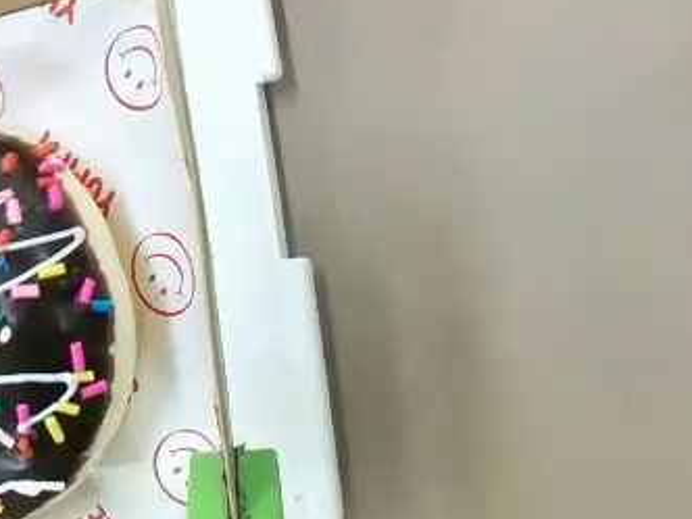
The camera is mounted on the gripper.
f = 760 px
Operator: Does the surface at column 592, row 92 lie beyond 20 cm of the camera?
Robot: yes
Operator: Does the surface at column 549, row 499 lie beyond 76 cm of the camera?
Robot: no
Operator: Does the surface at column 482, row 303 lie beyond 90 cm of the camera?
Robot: no
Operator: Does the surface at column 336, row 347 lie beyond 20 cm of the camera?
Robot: yes
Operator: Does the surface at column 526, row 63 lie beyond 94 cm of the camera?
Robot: no
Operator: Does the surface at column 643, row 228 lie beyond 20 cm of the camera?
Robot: yes
